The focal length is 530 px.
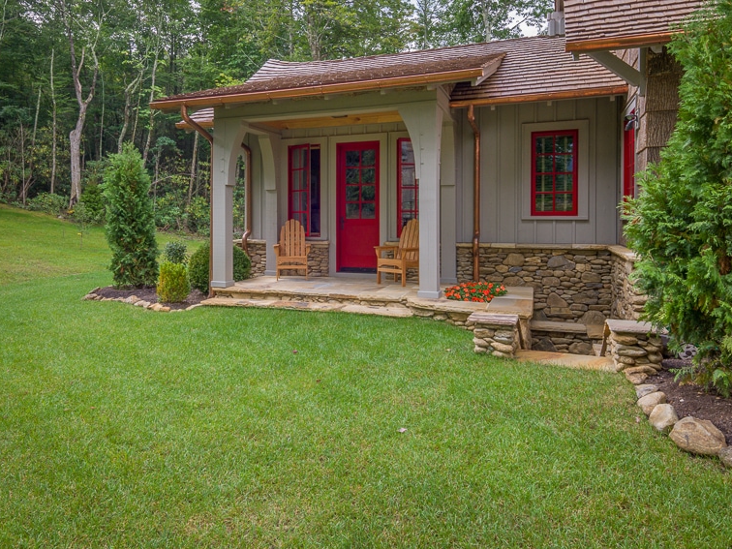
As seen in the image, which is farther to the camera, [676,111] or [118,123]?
[118,123]

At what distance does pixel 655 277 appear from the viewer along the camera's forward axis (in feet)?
10.3

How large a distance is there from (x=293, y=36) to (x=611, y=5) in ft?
54.5

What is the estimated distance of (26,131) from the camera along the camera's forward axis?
731 inches

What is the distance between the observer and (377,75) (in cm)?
599

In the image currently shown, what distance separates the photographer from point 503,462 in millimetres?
2587

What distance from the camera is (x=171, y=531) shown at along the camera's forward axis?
2.11 m

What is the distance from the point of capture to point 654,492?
90.6 inches

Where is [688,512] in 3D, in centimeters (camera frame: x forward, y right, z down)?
(215, 131, 97)

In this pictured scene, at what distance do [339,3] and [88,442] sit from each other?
19.2 meters

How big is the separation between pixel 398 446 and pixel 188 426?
1.22m

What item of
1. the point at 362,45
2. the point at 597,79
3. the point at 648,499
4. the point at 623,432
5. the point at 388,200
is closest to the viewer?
the point at 648,499

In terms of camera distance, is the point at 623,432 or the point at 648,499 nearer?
the point at 648,499

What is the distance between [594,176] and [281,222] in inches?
188

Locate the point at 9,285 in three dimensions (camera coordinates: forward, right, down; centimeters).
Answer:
(905, -609, 18)

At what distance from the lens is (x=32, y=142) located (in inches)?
739

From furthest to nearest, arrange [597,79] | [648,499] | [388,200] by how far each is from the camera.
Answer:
[388,200]
[597,79]
[648,499]

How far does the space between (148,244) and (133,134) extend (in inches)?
559

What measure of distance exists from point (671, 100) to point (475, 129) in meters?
2.60

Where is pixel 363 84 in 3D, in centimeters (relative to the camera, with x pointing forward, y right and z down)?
(582, -3, -208)

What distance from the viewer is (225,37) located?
20.6 meters

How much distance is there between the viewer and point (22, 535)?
2077 millimetres

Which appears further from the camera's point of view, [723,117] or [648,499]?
[723,117]
